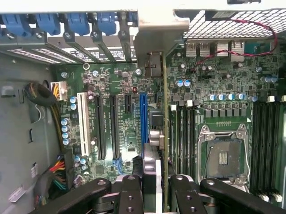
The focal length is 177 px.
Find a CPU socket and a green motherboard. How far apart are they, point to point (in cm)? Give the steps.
CPU socket: at (223, 156), depth ≈ 25.7 cm
Green motherboard: at (121, 84), depth ≈ 24.1 cm
Gap across the image ≈ 18.1 cm
Depth gap = 25.7 - 24.1 = 1.6 cm
Distance = √(gap across the image² + depth gap²) = √(18.1² + 1.6²) = 18.2 cm
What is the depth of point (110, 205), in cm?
9.3
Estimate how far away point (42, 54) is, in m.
0.165
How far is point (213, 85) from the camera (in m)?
0.247
